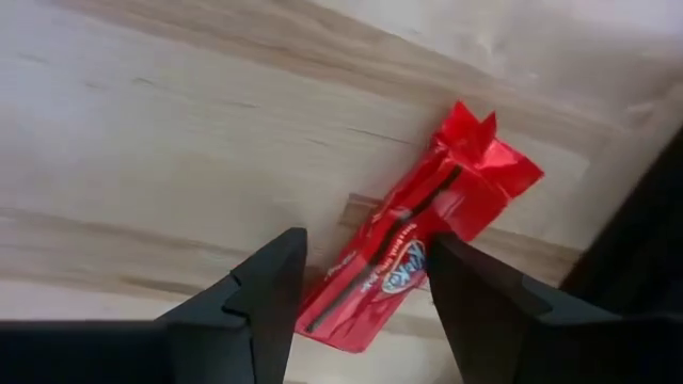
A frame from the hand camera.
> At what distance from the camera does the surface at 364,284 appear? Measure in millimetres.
106
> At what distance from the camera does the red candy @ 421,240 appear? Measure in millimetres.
102
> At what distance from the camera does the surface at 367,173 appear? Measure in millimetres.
101
